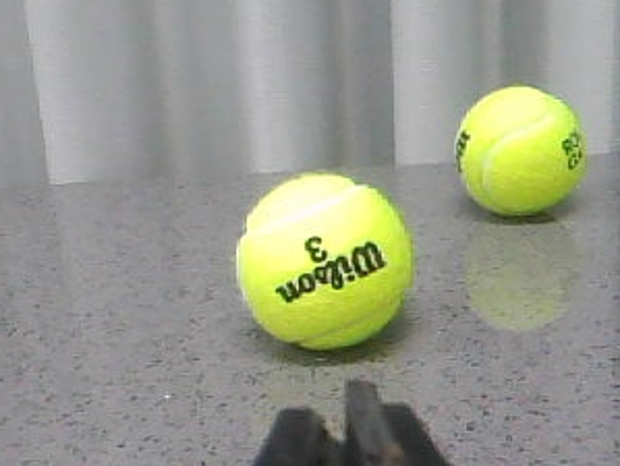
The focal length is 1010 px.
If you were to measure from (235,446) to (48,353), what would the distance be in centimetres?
11.7

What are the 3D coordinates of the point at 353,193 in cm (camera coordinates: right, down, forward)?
(1.6, -1.5, 38.1)

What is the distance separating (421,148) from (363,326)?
0.303 m

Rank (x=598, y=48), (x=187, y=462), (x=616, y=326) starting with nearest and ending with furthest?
1. (x=187, y=462)
2. (x=616, y=326)
3. (x=598, y=48)

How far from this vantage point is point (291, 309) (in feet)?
1.214

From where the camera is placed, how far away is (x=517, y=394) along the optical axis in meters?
0.351

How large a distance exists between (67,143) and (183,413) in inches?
13.86

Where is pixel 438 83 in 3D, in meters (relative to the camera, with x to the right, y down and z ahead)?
(0.083, -0.096, 0.653)

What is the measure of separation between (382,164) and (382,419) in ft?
1.845

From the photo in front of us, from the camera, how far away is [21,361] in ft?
1.344

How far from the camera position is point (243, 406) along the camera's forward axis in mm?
356

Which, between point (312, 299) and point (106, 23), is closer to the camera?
point (312, 299)

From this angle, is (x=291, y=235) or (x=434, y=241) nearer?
(x=291, y=235)

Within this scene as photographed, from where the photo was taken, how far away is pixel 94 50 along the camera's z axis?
655 millimetres

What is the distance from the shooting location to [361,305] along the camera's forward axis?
14.61 inches

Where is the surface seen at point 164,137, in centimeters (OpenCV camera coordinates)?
(-9.8, -6.4, 68.8)

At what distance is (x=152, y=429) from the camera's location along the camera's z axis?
34.7 cm

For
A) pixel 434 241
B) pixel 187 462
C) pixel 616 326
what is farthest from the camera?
pixel 434 241

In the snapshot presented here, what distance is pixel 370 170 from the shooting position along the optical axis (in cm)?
65.8

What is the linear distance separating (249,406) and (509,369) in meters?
0.095

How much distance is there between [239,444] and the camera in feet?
1.088

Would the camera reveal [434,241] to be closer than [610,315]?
No

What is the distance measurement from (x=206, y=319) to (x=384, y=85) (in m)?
0.282
